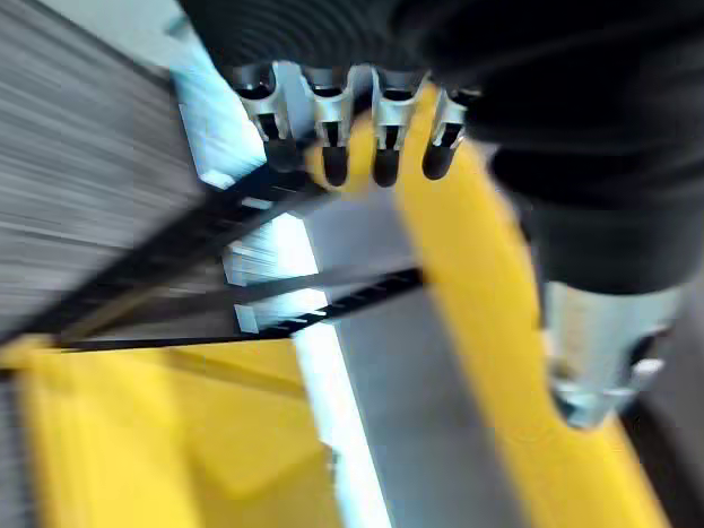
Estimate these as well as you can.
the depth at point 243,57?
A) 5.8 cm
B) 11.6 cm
A)
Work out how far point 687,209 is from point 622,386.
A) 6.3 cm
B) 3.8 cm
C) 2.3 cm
A)
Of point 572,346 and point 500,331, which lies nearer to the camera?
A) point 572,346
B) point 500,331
A)
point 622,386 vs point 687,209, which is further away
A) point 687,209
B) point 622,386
B)
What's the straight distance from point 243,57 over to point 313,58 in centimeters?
1.2 cm.
